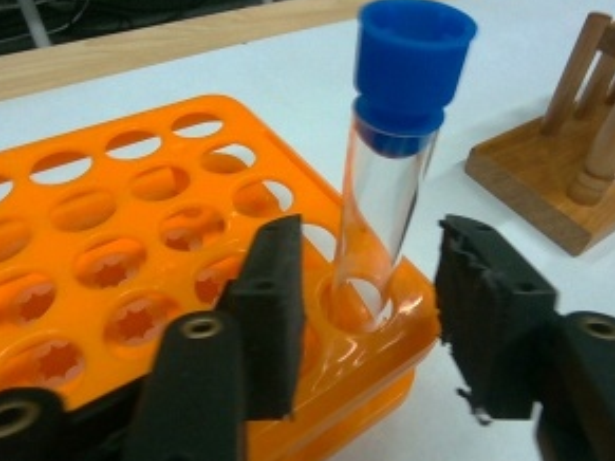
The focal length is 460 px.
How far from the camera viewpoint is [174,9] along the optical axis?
1822mm

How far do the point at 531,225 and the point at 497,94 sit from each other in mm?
113

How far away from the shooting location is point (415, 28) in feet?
0.215

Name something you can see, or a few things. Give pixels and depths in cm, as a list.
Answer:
- blue cap (411,58): 6.1 cm
- orange rack (41,271): 11.7 cm

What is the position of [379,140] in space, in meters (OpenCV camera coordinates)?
(0.011, -0.014, 0.072)

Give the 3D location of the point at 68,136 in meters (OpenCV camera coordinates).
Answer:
(-0.077, -0.030, 0.153)

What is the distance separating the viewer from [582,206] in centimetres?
18.9

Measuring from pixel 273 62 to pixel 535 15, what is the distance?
0.231m

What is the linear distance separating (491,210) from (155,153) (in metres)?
0.146

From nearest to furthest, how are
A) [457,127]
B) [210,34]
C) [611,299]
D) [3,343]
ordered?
1. [3,343]
2. [611,299]
3. [457,127]
4. [210,34]

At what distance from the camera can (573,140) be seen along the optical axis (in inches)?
8.74

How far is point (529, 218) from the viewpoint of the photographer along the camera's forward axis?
201mm

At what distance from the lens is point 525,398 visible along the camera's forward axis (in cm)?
7.4

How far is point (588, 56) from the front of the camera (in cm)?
19.4

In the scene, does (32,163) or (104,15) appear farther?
(104,15)

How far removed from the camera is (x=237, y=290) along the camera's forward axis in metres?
0.072

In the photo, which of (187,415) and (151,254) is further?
(151,254)

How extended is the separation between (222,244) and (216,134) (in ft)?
0.166
